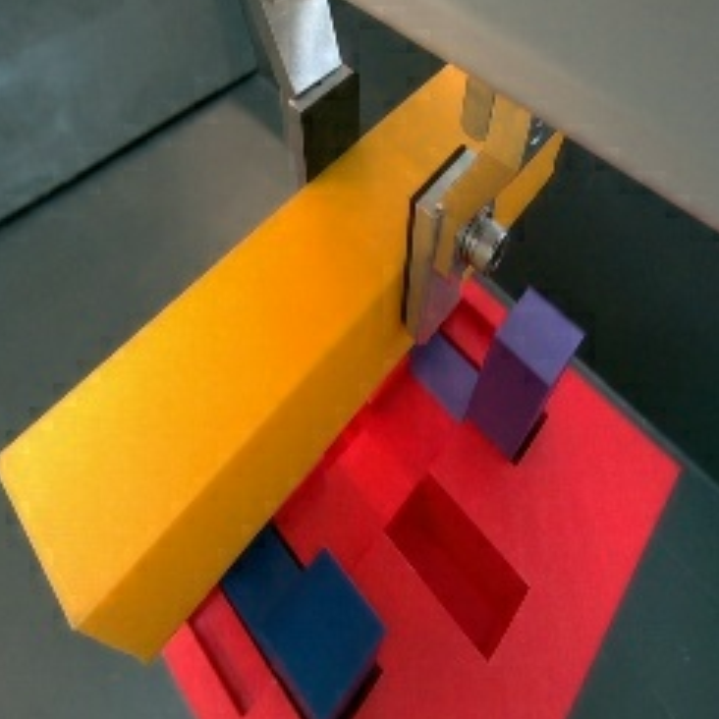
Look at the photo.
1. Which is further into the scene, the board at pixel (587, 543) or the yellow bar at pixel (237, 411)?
The board.
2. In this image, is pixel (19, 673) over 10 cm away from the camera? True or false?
True.
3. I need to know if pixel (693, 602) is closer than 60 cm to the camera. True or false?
True.
